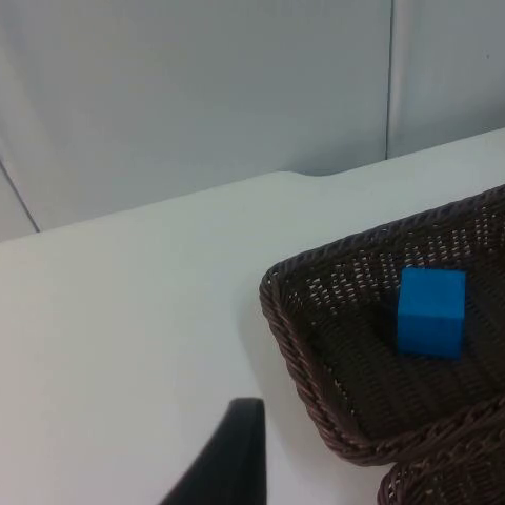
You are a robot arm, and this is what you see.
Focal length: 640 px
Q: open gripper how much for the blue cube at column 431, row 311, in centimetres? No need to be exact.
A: I'd say 5 cm.
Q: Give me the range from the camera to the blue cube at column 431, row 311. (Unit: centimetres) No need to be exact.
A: 49 cm.
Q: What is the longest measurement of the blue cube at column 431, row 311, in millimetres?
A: Best guess, 70 mm.
